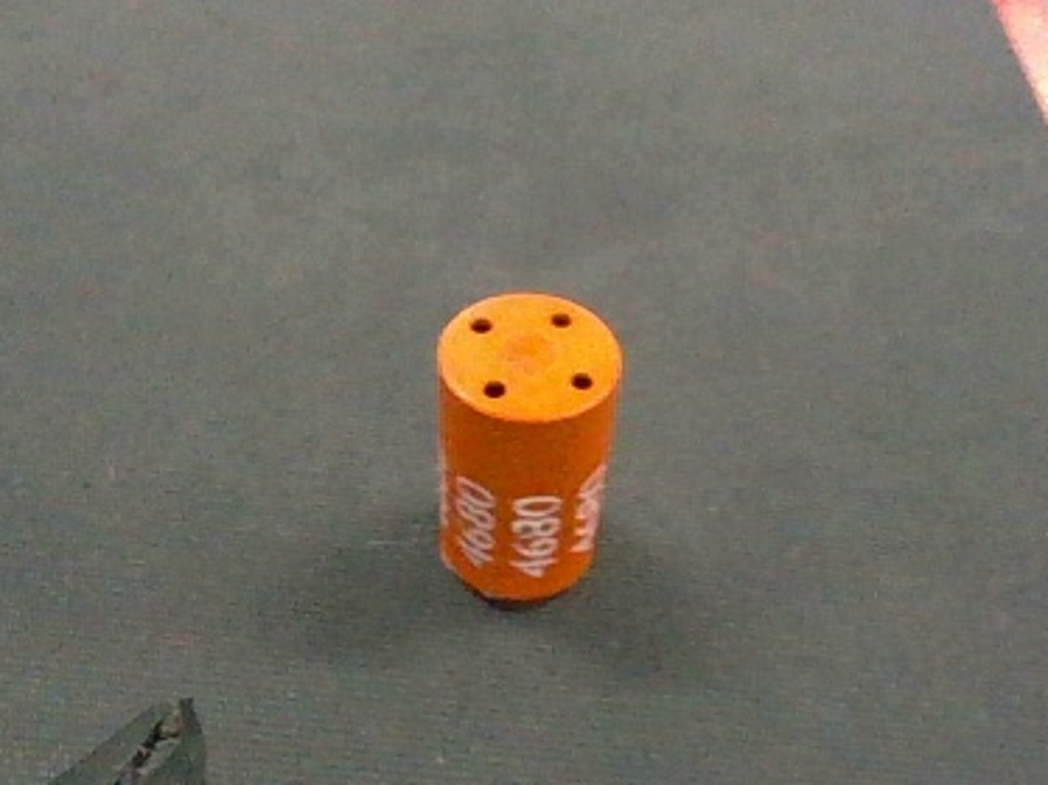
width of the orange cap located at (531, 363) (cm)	4.1
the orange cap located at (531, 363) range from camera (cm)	26.4
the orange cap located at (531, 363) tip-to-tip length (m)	0.083
